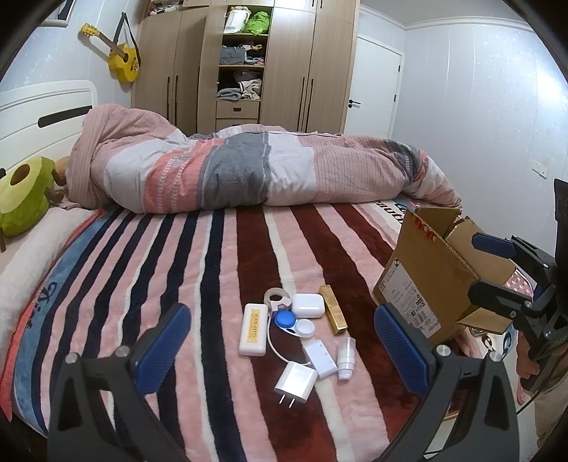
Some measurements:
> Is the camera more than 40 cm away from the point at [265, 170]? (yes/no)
yes
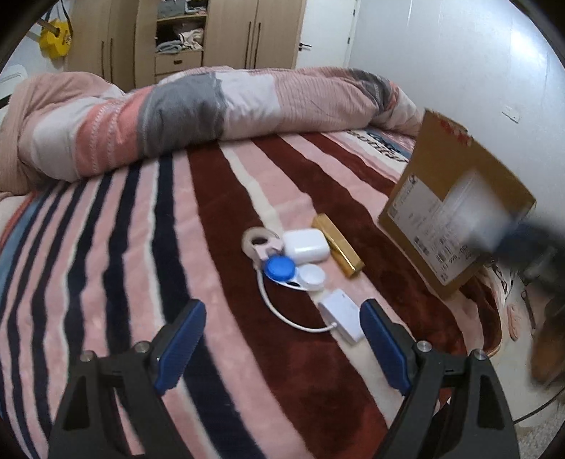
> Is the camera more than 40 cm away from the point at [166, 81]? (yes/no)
yes
